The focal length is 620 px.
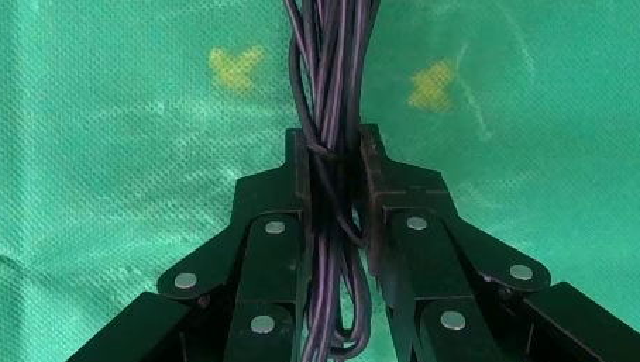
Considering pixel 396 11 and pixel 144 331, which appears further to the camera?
pixel 396 11

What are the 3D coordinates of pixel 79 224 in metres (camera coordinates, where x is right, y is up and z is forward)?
(-0.066, -0.012, 0.167)

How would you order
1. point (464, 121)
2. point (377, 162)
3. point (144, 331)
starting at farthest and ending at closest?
point (464, 121), point (377, 162), point (144, 331)

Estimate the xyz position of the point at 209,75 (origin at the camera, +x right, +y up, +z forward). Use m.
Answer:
(-0.030, 0.029, 0.165)

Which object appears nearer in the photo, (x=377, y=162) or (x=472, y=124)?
(x=377, y=162)

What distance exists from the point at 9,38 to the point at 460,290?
0.418 ft

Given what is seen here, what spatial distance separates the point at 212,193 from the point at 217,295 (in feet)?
0.244

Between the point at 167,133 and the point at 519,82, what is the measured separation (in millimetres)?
103

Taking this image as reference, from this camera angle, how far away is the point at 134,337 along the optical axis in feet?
0.288

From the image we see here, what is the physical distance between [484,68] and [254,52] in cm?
6.7

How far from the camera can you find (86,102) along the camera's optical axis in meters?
0.160

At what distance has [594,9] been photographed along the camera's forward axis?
0.182 metres

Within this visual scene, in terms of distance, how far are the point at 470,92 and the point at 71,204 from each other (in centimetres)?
11.7

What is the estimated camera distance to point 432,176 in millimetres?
134

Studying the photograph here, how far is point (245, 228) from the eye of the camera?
116 millimetres

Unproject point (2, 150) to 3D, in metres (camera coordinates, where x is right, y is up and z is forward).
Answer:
(-0.084, 0.008, 0.158)

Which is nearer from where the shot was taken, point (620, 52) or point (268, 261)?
point (268, 261)

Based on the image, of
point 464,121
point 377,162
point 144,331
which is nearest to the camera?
point 144,331

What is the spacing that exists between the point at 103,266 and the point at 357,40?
0.309ft

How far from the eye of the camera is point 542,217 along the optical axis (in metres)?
0.195

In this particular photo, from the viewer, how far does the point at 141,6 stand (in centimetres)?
15.7

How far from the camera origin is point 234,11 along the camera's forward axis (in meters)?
0.162

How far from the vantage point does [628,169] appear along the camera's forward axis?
19.7 cm
